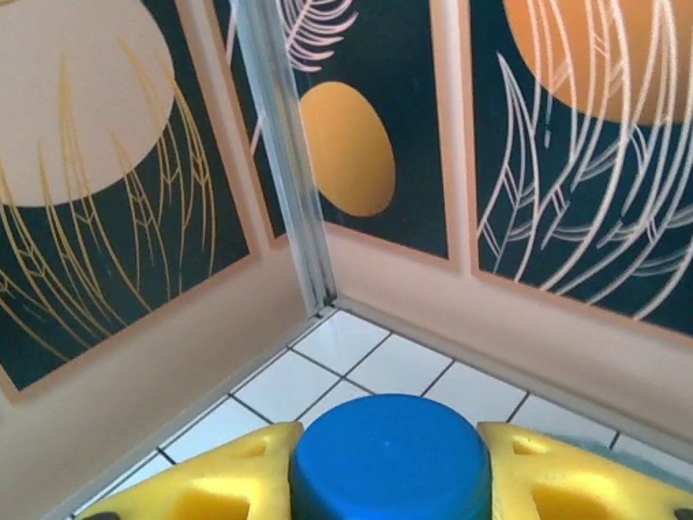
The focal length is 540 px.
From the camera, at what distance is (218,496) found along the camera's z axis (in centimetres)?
7.0

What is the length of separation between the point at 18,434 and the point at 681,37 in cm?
71.4

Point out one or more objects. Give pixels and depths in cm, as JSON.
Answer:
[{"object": "blue-capped bottle", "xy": [392, 482], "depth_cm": 7.3}]

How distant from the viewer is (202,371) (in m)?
0.74

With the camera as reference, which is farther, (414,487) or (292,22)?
(292,22)

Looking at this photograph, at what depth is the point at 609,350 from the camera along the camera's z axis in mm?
547

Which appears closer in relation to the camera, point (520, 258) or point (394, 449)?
point (394, 449)

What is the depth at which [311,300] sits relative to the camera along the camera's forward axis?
84.8 cm

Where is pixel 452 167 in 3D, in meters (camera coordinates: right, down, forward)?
(0.114, -0.100, 0.574)

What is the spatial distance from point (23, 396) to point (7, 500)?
11.6 centimetres

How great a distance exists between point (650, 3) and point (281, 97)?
43.7cm

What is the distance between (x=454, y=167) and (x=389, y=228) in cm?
14.9

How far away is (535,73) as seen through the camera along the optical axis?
0.46 metres

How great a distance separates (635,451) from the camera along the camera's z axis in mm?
514

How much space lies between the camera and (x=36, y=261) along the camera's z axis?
55.7cm

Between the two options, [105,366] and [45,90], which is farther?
[105,366]

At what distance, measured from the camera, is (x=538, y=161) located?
1.636 ft

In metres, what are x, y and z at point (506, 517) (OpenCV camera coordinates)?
(0.022, 0.035, 0.072)
